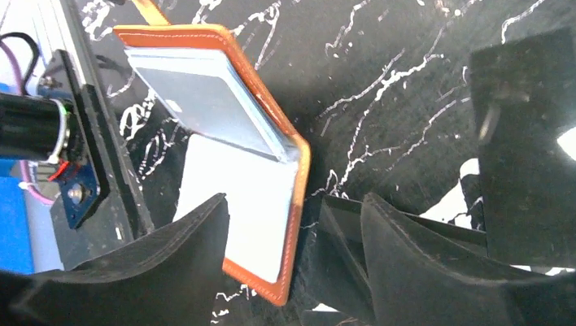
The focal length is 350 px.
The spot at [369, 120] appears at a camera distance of 167 millimeters.
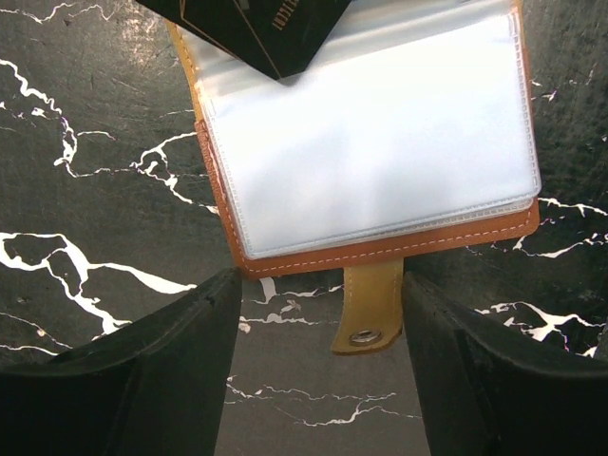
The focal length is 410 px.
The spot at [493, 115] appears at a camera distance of 116 millimeters.
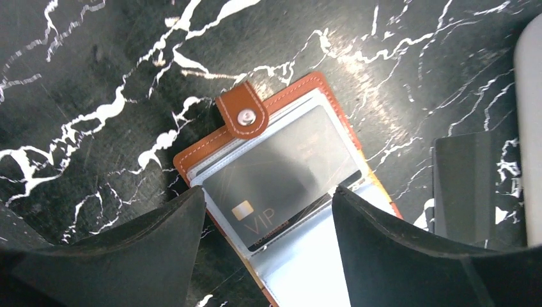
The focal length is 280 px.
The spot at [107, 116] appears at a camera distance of 155 millimeters.
